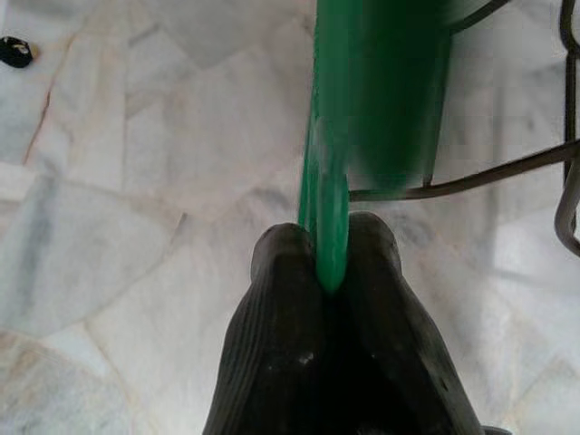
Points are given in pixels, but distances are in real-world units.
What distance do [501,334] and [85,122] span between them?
952 millimetres

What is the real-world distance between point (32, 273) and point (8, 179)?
21.6cm

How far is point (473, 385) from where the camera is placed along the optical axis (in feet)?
2.094

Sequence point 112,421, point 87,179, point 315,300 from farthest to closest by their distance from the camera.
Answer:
point 87,179 > point 112,421 > point 315,300

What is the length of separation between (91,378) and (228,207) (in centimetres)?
39.0

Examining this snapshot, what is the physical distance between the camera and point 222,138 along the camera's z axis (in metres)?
0.793

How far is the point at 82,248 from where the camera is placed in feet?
2.333

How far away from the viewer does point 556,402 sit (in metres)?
0.633

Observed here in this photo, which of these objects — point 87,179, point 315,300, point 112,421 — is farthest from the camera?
point 87,179

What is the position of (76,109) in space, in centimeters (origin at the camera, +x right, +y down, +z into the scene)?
(-48.8, -24.2, 81.6)

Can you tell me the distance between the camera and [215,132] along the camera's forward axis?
2.617 ft

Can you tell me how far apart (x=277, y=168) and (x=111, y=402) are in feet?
1.718

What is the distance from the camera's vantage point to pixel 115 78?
0.844 metres

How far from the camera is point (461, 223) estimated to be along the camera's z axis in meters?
0.731

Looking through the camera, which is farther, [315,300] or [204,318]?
[204,318]

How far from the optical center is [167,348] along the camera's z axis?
2.137 feet

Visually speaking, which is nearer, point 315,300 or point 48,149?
point 315,300

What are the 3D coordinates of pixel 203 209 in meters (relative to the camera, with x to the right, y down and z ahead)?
(-0.181, -0.015, 0.733)

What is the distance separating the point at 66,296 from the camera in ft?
2.240

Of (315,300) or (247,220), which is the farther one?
(247,220)

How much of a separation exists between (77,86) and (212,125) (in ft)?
1.097

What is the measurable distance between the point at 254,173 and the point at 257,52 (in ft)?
1.070

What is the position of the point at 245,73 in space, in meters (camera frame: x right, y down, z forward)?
(-0.114, -0.335, 0.854)
